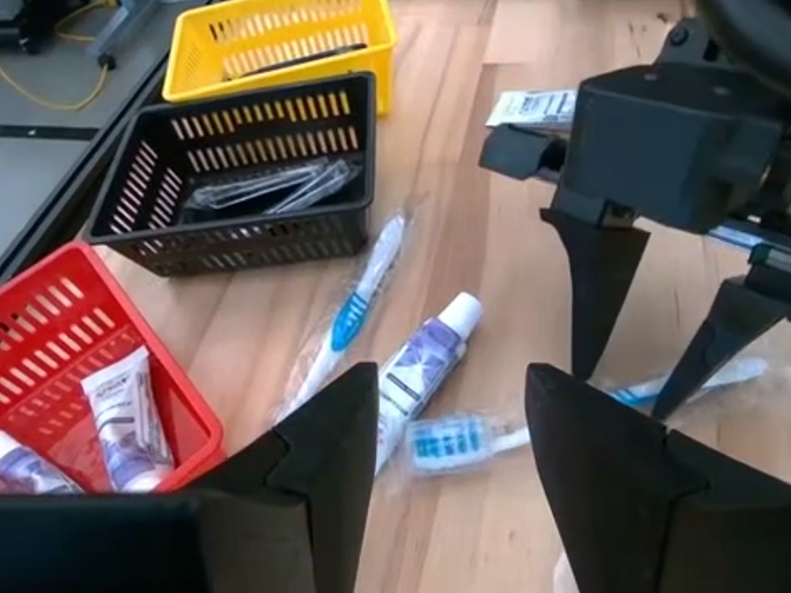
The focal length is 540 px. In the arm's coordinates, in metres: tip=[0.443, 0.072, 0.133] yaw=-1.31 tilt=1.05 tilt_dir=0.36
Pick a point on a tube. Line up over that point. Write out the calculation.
Tube: pixel (139, 461)
Spot straight below the gripper: (487, 561)
Error right in the picture ≈ -0.144 m
Error up in the picture ≈ 0.038 m
Picture right, in the arm's axes = (cos(yaw), sin(yaw)) = (cos(-1.31), sin(-1.31)) = (0.258, -0.966)
Picture up, in the arm's axes = (-sin(yaw), cos(yaw)) = (0.966, 0.258)
Move = error right × picture right + error up × picture up = -0.144 × (0.258, -0.966) + 0.038 × (0.966, 0.258) = (0.000, 0.149) m
Goal = tip + move = (0.443, 0.072) + (0.000, 0.149) = (0.443, 0.221) m
Distance to move = √(0.000² + 0.149²) = 0.149 m
Already lined up (within 0.02 m)? 0.149 ≥ 0.02, so no
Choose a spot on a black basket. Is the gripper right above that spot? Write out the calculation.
Black basket: pixel (194, 142)
Spot straight below the gripper: (487, 561)
Error right in the picture ≈ -0.164 m
Error up in the picture ≈ 0.247 m
Picture right, in the arm's axes = (cos(yaw), sin(yaw)) = (cos(-1.31), sin(-1.31)) = (0.258, -0.966)
Picture up, in the arm's axes = (-sin(yaw), cos(yaw)) = (0.966, 0.258)
Move = error right × picture right + error up × picture up = -0.164 × (0.258, -0.966) + 0.247 × (0.966, 0.258) = (0.196, 0.222) m
Goal = tip + move = (0.443, 0.072) + (0.196, 0.222) = (0.639, 0.294) m
Distance to move = √(0.196² + 0.222²) = 0.296 m
Lined up (within 0.02 m)? 0.296 ≥ 0.02, so no
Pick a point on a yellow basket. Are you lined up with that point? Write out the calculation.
Yellow basket: pixel (246, 34)
Spot straight below the gripper: (487, 561)
Error right in the picture ≈ -0.148 m
Error up in the picture ≈ 0.365 m
Picture right, in the arm's axes = (cos(yaw), sin(yaw)) = (cos(-1.31), sin(-1.31)) = (0.258, -0.966)
Picture up, in the arm's axes = (-sin(yaw), cos(yaw)) = (0.966, 0.258)
Move = error right × picture right + error up × picture up = -0.148 × (0.258, -0.966) + 0.365 × (0.966, 0.258) = (0.314, 0.237) m
Goal = tip + move = (0.443, 0.072) + (0.314, 0.237) = (0.757, 0.309) m
Distance to move = √(0.314² + 0.237²) = 0.393 m
Lined up (within 0.02 m)? 0.393 ≥ 0.02, so no
